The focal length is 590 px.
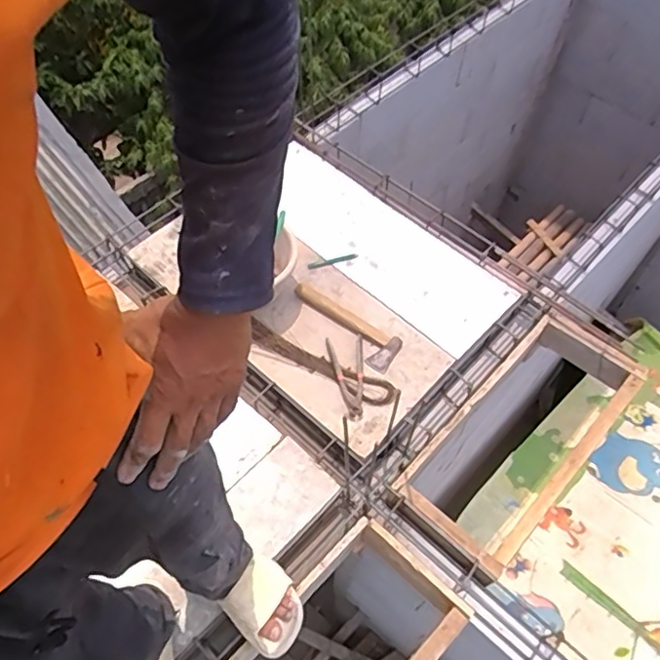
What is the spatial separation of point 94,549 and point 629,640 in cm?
264.3

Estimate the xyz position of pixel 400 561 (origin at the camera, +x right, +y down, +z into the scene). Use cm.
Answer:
(15.2, 49.8, 127.1)

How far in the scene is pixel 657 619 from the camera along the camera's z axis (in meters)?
2.373

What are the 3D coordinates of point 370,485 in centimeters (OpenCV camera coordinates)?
(9.6, 36.3, 137.4)

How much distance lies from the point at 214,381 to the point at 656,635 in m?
2.648

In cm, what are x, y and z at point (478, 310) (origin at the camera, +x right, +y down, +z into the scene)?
(39.4, -5.2, 155.2)

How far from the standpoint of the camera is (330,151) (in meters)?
1.870

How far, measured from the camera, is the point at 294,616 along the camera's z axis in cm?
114.6

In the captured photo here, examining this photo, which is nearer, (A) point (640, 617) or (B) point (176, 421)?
(B) point (176, 421)

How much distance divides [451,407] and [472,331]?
20.3 cm

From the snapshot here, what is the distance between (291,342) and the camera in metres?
1.503

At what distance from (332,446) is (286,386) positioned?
0.608ft

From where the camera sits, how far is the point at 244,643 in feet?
3.837

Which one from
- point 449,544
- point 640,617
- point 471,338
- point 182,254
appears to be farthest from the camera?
point 640,617

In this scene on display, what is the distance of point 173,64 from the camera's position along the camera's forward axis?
389 mm

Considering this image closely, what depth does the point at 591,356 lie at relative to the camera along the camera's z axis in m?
1.518

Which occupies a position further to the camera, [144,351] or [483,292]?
[483,292]

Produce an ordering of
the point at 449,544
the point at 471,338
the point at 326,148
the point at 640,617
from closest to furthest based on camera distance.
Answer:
the point at 449,544 → the point at 471,338 → the point at 326,148 → the point at 640,617

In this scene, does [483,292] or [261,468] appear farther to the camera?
[483,292]

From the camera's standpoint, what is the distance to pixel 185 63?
36.8 cm

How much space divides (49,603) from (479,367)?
1277 millimetres

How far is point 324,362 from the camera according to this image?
4.771 ft

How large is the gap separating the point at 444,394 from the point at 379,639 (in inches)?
64.39
